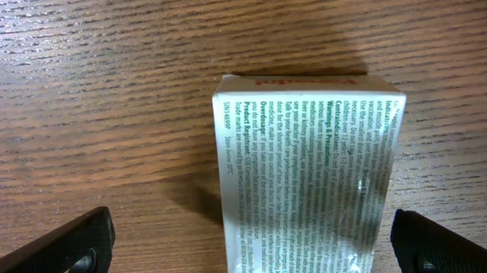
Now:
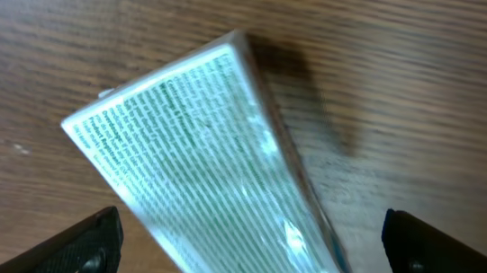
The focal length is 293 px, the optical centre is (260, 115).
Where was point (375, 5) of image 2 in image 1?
[200, 17]
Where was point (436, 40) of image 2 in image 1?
[274, 27]
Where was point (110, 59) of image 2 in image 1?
[8, 137]
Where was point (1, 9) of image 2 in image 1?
out of view
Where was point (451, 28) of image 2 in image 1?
[282, 11]
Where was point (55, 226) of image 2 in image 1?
out of view
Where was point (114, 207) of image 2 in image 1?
on the gripper
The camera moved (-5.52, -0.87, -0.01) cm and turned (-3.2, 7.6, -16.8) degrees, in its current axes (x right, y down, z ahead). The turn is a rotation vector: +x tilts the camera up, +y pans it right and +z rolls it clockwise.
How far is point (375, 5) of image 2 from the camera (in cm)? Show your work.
Same point in image 1: (200, 17)
Lens distortion: small
With the camera's turn undone = (200, 17) rotated by (3.2, -7.6, 16.8) degrees = (192, -25)
Shift in x = 192 - 375 = -183 px
Pixels from centre = 192 - 260 = -68 px
Depth = (focal length * move right - pixels from centre * move ahead) / shift = (293 * (-5.52) - (-68) * (-0.01)) / (-183) = (-1617.36 - 0.68) / (-183) = -1618.04 / (-183) = 8.8 cm
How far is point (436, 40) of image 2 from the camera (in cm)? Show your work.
Same point in image 1: (274, 27)
Lens distortion: small
With the camera's turn undone = (274, 27) rotated by (3.2, -7.6, 16.8) degrees = (263, 12)
Shift in x = 263 - 436 = -173 px
Pixels from centre = 263 - 260 = 3 px
Depth = (focal length * move right - pixels from centre * move ahead) / shift = (293 * (-5.52) - 3 * (-0.01)) / (-173) = (-1617.36 - (-0.03)) / (-173) = -1617.33 / (-173) = 9.3 cm
